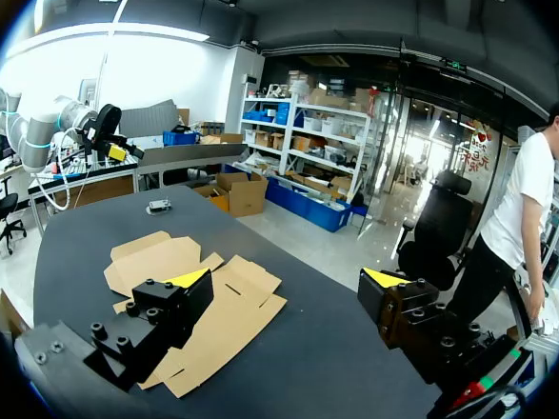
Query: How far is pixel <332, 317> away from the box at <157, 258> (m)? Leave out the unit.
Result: 0.421
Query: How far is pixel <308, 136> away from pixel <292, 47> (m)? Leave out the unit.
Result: 1.890
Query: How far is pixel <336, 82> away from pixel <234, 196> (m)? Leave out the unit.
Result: 1.927
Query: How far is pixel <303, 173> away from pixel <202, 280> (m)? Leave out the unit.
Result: 3.027
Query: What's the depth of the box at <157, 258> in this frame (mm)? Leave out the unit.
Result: 418
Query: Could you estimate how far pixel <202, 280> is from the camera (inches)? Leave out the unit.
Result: 3.9
